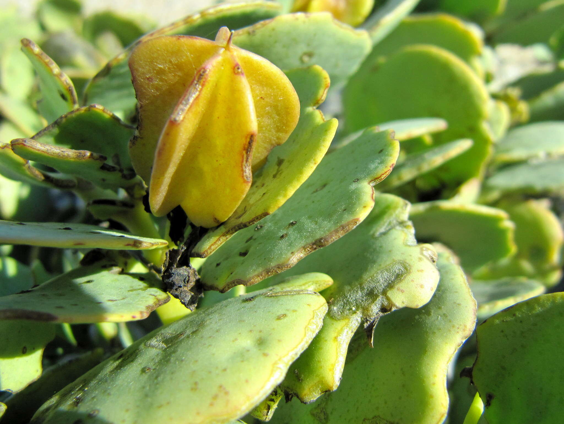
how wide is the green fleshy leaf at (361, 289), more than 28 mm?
No
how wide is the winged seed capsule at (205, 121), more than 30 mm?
No
